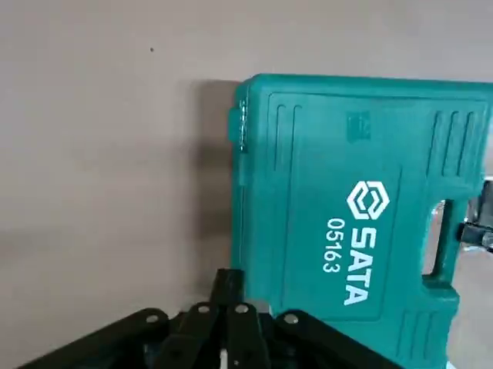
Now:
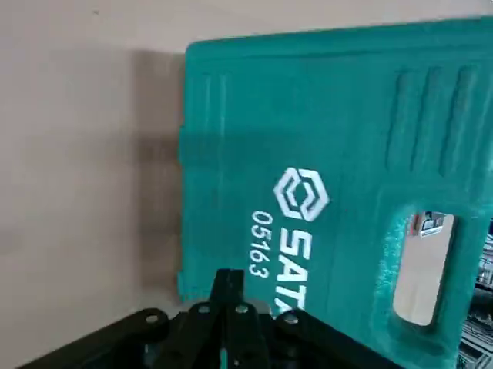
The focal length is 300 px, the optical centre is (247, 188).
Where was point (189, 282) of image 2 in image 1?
hidden
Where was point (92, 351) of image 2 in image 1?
on the gripper
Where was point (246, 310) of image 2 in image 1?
on the gripper
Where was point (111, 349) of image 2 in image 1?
on the gripper
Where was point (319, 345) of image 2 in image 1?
on the gripper
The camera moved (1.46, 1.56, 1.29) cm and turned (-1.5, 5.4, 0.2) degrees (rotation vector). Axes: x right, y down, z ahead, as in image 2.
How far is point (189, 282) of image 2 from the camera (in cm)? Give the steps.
Match in image 1: hidden, so can't triangulate
Depth by eye ≈ 27.3 cm
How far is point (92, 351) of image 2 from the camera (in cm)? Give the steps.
Match in image 1: it moves with the camera, so can't triangulate
Depth by eye ≈ 8.6 cm
